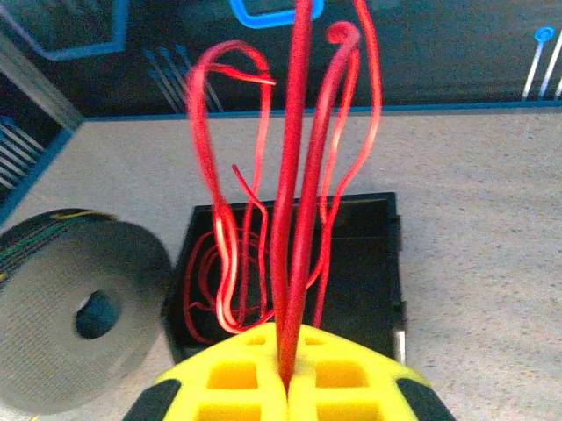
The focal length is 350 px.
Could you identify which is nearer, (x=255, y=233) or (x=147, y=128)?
(x=255, y=233)

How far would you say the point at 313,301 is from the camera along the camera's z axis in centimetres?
39.2

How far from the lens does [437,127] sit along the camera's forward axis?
48.5cm

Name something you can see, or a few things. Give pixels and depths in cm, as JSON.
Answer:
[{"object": "black round spool", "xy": [75, 310], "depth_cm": 32.9}]

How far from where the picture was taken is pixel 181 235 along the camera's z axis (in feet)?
1.698

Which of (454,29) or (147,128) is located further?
(147,128)

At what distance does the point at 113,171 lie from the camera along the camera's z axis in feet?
2.174

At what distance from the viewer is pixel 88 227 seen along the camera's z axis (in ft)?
1.058

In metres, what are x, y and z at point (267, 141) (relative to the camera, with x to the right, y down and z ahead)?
(-0.025, -0.121, 0.575)

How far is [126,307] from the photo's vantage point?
38.3 cm

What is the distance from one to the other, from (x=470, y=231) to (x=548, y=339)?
0.417 feet

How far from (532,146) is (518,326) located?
23.2 centimetres

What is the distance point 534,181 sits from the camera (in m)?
0.399

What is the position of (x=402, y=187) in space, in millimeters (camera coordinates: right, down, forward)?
(157, -35, 449)

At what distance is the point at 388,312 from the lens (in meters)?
0.362

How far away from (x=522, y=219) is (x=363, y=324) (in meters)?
0.213

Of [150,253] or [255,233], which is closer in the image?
[150,253]

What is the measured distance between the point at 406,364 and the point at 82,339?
32.4cm
